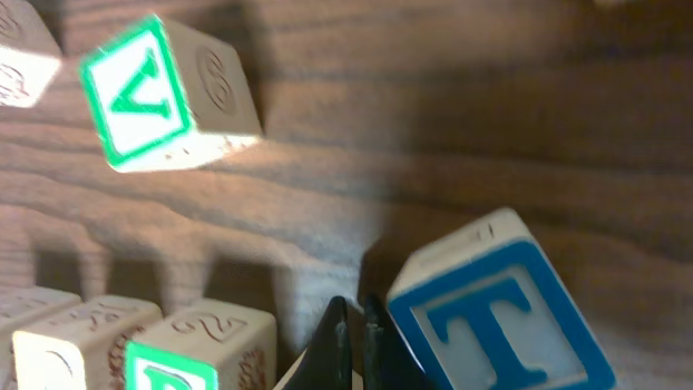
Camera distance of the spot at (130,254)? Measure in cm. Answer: Roughly 13.3 cm
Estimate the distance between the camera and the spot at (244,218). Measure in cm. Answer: Roughly 11.6 cm
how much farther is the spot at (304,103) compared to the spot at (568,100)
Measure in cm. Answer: Roughly 2.1 cm
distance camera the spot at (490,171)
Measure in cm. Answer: Roughly 9.1 cm
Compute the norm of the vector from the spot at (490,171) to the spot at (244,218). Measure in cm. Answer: Roughly 7.4 cm
